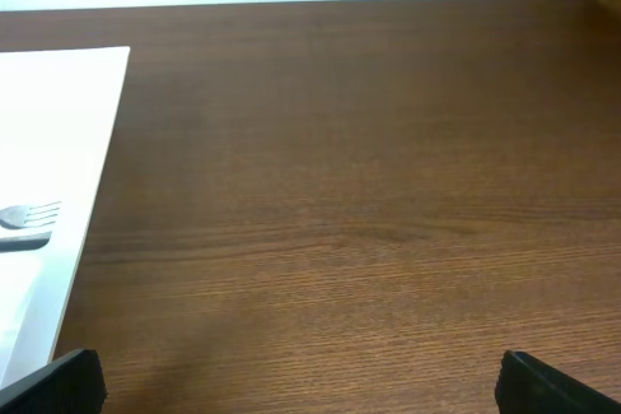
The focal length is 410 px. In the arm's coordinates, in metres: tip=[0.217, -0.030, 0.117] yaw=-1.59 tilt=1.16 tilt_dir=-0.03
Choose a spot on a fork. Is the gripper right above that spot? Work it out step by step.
Fork: at (23, 215)
Spot straight below the gripper: below the picture
Error right in the picture: about -0.190 m
Error up in the picture: about 0.156 m
Picture right, in the arm's axes = (cos(yaw), sin(yaw)) = (cos(-1.59), sin(-1.59)) = (-0.019, -1.000)
Picture up, in the arm's axes = (-sin(yaw), cos(yaw)) = (1.000, -0.019)
Move = error right * picture right + error up * picture up = -0.190 * (-0.019, -1.000) + 0.156 * (1.000, -0.019) = (0.160, 0.187) m
New position = tip + move = (0.217, -0.030) + (0.160, 0.187) = (0.377, 0.157) m
Distance to move = sqrt(0.160^2 + 0.187^2) = 0.246 m
Lined up (within 0.02 m)? 0.246 >= 0.02, so no
